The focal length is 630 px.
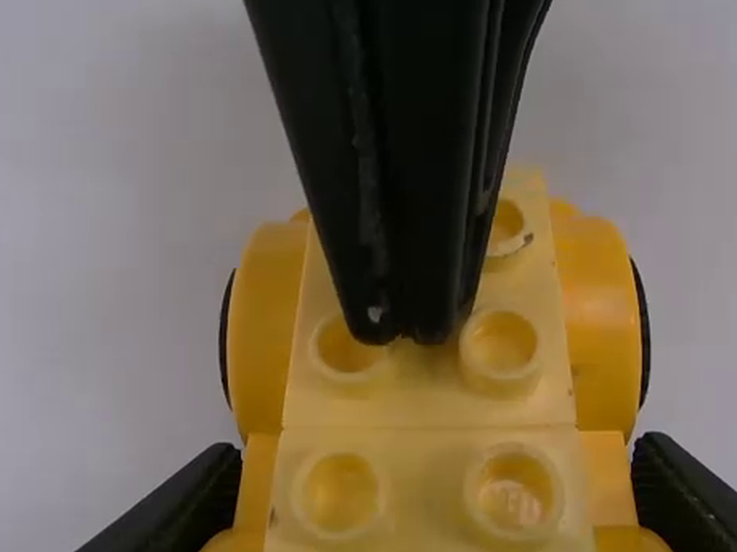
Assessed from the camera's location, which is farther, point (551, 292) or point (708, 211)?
point (708, 211)

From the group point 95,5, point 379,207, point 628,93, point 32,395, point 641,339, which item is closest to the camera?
point 379,207

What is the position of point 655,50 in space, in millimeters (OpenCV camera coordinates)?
(72, -57, 148)

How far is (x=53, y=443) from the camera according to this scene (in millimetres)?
113

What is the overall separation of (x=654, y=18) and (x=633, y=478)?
0.416 feet

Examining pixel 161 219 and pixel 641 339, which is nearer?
pixel 641 339

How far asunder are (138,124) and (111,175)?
16mm

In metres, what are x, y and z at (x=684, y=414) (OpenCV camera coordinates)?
(0.054, 0.024, 0.103)

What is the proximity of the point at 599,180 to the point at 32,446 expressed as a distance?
118 millimetres

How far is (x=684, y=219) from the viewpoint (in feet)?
0.401

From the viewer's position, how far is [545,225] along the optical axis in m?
0.076

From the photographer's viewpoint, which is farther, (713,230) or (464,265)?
(713,230)

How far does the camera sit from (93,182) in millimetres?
143

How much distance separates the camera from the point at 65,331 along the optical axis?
0.125 m

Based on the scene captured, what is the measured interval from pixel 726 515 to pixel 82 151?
14.4cm

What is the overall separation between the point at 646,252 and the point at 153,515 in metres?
0.096

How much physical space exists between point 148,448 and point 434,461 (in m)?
0.065

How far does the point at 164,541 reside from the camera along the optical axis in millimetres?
69

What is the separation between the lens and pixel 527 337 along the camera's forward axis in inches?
2.72

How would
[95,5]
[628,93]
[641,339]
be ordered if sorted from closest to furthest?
1. [641,339]
2. [628,93]
3. [95,5]

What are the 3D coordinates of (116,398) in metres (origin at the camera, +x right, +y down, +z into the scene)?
(-0.044, 0.022, 0.116)

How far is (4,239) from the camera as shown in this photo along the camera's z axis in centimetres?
13.7

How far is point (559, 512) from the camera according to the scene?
0.060 meters
